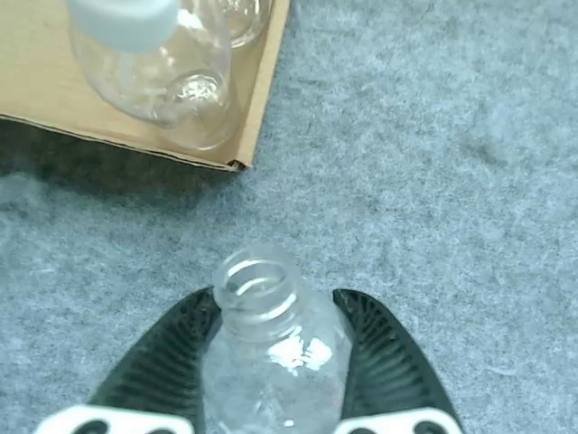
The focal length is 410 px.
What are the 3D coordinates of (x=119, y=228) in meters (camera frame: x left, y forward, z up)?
(0.084, 0.190, -0.005)

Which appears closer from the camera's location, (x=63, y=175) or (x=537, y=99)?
(x=63, y=175)

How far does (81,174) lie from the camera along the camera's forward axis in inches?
7.39

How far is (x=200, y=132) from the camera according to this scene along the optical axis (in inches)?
7.19

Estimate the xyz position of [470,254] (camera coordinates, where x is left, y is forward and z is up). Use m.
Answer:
(-0.087, 0.209, -0.019)

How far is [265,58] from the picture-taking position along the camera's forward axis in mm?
153

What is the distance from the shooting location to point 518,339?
0.214 meters

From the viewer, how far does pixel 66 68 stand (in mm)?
183

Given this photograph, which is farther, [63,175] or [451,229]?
[451,229]

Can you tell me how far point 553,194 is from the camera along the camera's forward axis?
8.35 inches

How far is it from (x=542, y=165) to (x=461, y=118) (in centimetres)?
5.0

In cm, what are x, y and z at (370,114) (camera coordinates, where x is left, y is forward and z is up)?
(-3.5, 20.0, 5.1)

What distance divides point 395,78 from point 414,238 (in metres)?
0.080

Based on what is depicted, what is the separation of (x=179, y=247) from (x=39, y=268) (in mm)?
63

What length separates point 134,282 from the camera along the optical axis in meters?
0.192

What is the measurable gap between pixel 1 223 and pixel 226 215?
0.331 ft

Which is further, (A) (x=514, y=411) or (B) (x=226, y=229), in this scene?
(A) (x=514, y=411)

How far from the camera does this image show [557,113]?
21.1 cm

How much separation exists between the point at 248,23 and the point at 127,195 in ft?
0.316

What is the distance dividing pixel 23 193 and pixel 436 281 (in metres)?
0.201

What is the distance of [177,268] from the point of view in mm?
194
